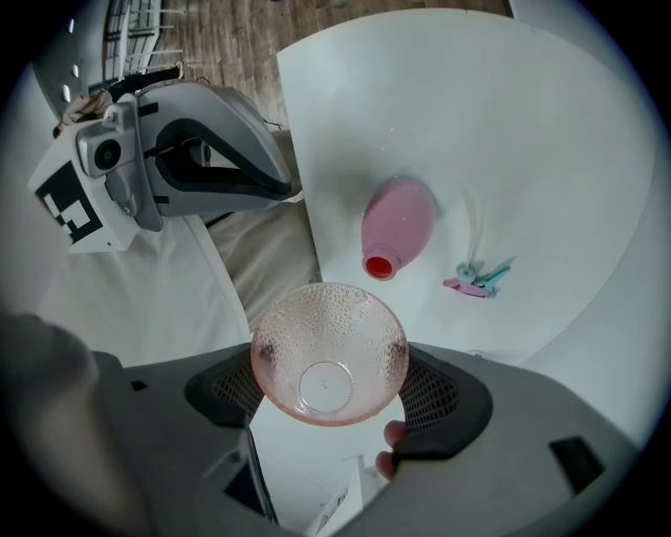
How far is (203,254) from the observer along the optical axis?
172mm

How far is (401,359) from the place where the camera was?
0.07 m

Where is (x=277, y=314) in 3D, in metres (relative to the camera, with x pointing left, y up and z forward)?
(0.029, -0.024, 0.077)

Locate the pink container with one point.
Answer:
[399, 219]

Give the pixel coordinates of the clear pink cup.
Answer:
[329, 335]

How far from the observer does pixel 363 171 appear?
0.719 feet

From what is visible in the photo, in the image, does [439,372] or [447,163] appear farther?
[447,163]

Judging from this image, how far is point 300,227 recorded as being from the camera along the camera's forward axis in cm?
33.2

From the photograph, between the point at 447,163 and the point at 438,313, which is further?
the point at 438,313

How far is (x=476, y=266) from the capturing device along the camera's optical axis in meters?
0.21

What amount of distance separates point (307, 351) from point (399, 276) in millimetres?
265

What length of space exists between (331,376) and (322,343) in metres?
0.02

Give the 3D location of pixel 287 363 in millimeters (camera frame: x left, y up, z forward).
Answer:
(24, -51, 75)

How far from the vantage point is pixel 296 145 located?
240 millimetres

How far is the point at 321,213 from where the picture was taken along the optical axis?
30.7cm

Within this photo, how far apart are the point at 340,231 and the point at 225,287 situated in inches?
8.82

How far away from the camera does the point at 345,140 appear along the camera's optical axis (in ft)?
0.66

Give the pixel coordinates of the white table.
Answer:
(557, 147)

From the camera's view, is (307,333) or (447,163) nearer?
(307,333)

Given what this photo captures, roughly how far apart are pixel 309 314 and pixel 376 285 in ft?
0.94
